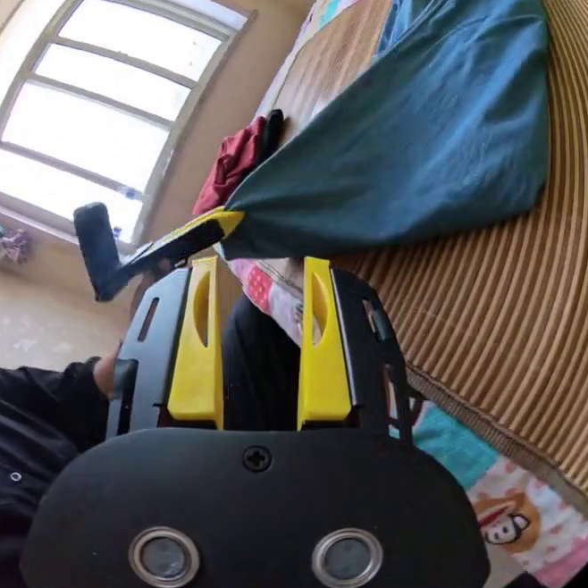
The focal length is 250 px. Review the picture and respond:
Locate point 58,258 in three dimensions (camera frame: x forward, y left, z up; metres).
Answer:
(1.185, 1.567, 0.196)

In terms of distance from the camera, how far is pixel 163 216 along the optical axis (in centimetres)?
146.5

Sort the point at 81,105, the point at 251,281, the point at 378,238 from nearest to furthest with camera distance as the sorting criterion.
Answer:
the point at 378,238
the point at 251,281
the point at 81,105

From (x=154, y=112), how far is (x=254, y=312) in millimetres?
1772

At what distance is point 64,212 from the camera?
1.230 metres

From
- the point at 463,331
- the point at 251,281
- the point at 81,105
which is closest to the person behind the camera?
the point at 463,331

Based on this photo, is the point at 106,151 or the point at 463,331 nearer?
the point at 463,331

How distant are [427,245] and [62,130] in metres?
2.213

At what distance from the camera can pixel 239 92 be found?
129.5cm

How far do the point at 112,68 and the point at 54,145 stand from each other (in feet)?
2.350

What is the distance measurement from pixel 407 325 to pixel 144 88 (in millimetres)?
2100

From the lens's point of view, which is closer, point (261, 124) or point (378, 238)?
point (378, 238)

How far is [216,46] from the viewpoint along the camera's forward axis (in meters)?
1.243

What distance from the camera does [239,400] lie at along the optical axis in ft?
1.338

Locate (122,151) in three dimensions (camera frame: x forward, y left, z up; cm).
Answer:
(129.3, 118.2, 98.6)

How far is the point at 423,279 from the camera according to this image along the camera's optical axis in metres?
0.198

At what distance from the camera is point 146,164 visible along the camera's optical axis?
1398 mm

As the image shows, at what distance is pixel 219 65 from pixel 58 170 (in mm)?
1375

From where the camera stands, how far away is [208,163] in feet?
4.711

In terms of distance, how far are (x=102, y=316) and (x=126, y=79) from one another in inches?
67.90

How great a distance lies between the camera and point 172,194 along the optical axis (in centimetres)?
143.4

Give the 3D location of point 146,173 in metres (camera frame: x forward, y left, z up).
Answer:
(1.420, 1.029, 0.836)

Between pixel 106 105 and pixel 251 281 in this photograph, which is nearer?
pixel 251 281
